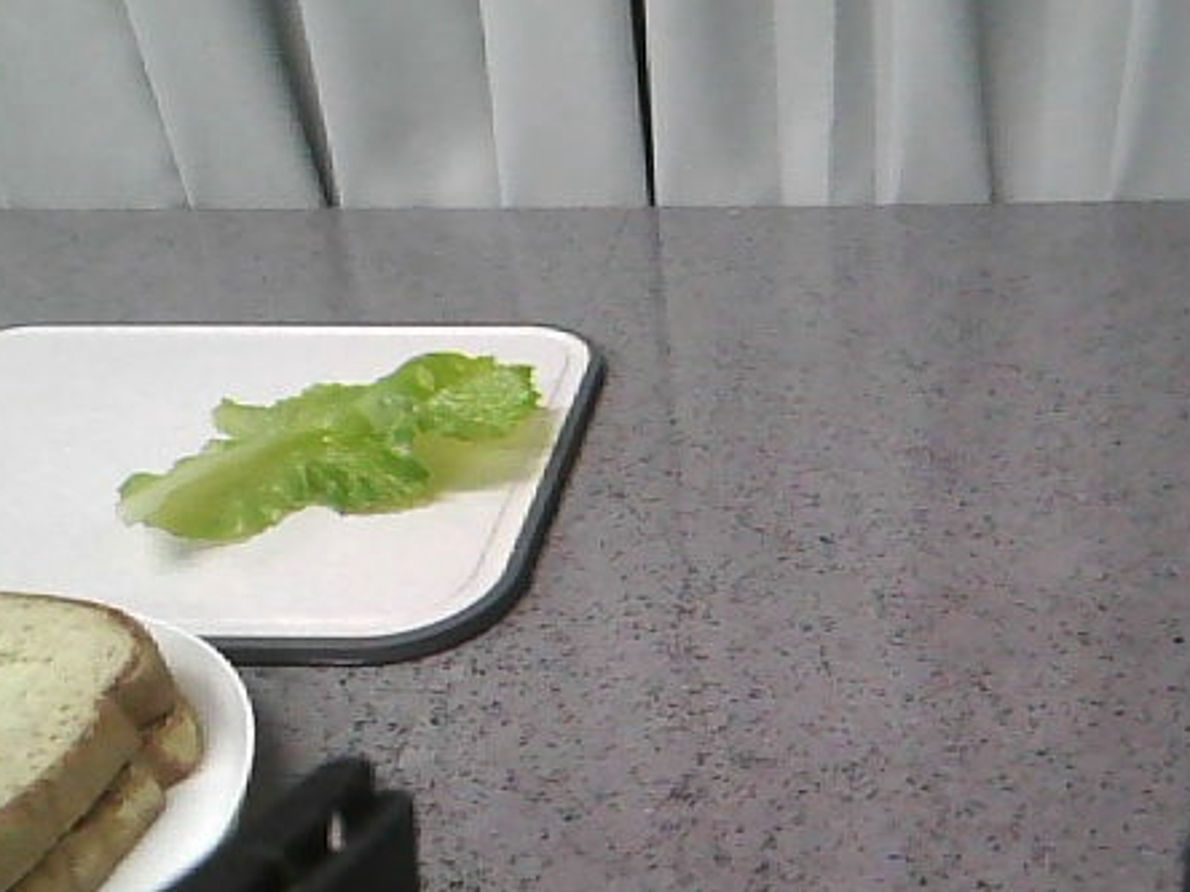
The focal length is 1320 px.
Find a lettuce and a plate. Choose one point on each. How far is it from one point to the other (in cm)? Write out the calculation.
Lettuce: pixel (344, 446), depth ~ 50.5 cm
Plate: pixel (202, 807), depth ~ 36.3 cm
Offset in the image plane ~ 10.3 cm
Depth offset = 50.5 - 36.3 = 14.2 cm
Straight-line distance = sqrt(offset in the image plane**2 + depth offset**2) = sqrt(10.3**2 + 14.2**2) = 17.5 cm
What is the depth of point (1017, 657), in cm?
41.9
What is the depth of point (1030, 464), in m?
0.522
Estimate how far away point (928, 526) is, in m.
0.486
